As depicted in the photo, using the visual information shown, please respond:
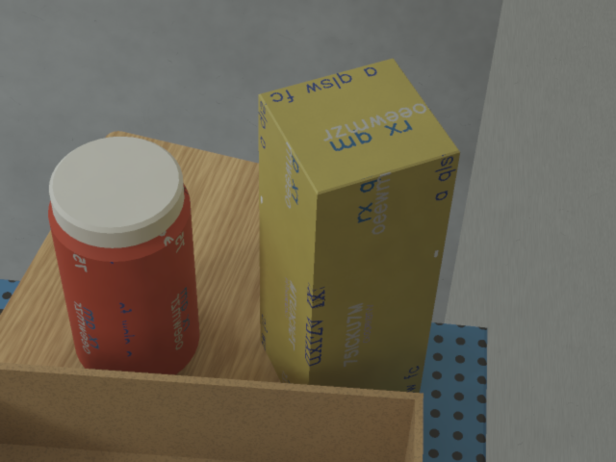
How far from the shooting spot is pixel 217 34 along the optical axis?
39.14 inches

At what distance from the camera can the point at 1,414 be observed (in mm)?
634

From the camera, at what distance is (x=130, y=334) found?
2.102 feet

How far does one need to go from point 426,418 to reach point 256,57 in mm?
429

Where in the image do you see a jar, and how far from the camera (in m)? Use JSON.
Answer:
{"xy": [126, 256], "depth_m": 0.595}

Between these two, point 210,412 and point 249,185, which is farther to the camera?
point 249,185

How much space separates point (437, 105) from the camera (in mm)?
1027

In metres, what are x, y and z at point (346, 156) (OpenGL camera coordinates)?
(0.017, 0.033, -0.536)

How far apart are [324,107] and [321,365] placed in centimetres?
14.2

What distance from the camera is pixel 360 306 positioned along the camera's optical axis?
1.962 feet

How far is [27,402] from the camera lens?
62.3cm

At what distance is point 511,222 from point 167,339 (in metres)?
1.437

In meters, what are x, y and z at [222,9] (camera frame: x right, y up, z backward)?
(-0.069, 0.179, -0.974)

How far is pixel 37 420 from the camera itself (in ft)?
2.085

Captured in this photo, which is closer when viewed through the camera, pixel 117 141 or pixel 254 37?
pixel 117 141

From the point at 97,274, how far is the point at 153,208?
46 mm

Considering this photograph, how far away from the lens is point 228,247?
756 mm

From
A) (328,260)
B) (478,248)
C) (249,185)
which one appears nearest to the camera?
(328,260)
